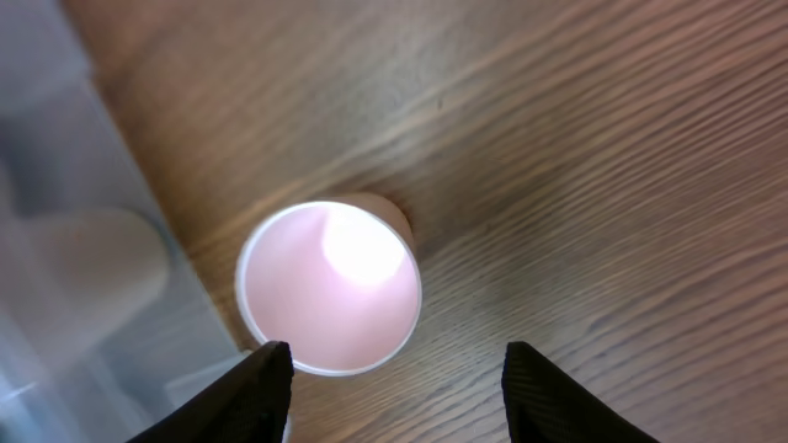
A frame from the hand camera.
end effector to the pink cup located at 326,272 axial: 12.5cm
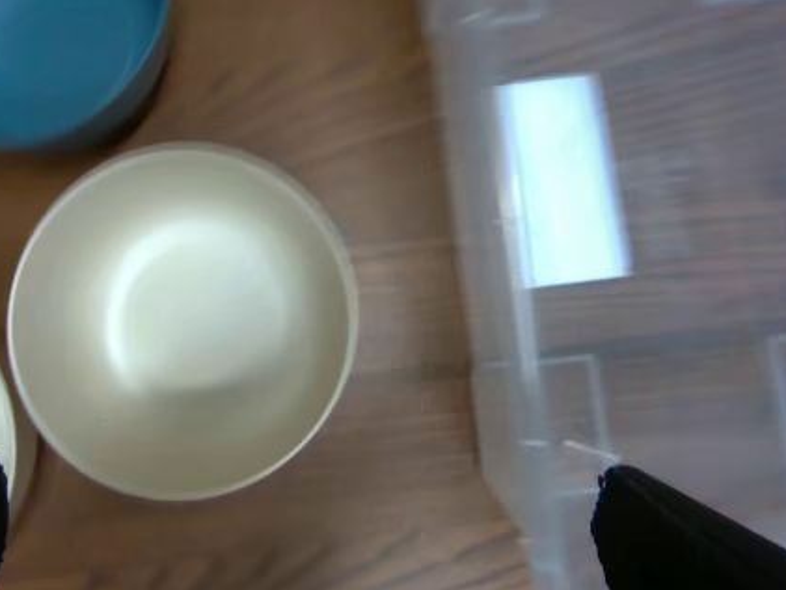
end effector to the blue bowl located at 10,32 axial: 33.2cm
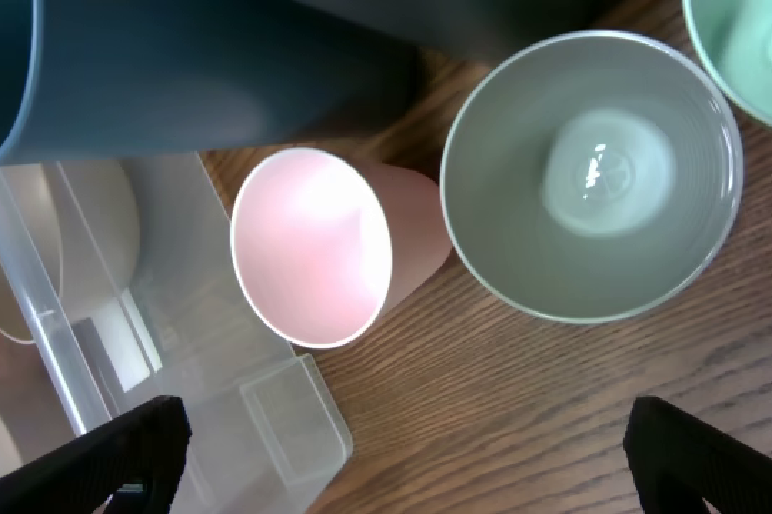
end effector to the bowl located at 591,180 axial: 11.9cm
